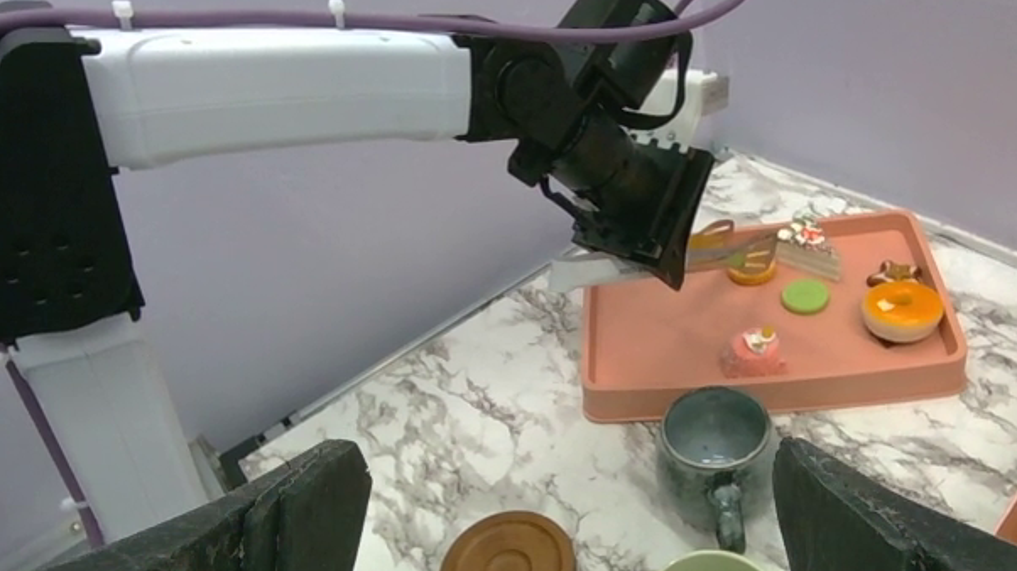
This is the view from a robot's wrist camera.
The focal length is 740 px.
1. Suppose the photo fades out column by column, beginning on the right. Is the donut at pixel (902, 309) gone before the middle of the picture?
yes
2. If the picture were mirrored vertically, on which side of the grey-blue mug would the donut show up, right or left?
right
